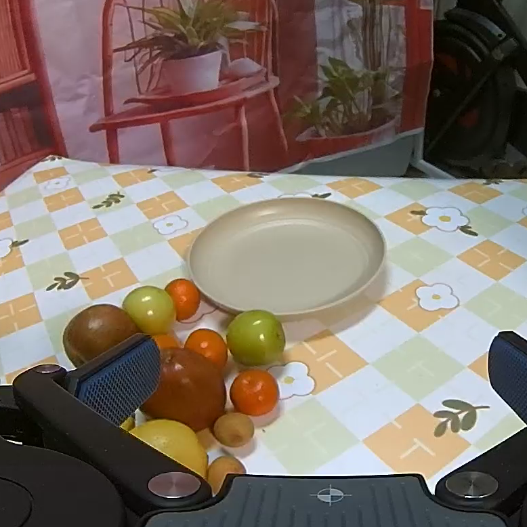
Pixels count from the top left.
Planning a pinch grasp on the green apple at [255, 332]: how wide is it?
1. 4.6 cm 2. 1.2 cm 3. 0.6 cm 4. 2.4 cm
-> 1
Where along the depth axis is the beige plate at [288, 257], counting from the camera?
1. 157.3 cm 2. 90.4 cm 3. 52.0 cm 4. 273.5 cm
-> 3
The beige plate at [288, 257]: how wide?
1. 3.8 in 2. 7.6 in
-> 2
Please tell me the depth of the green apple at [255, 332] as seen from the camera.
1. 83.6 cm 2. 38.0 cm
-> 2
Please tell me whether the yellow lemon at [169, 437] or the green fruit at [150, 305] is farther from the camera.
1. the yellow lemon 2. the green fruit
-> 2
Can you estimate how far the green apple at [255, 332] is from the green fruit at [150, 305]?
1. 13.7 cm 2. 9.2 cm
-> 2
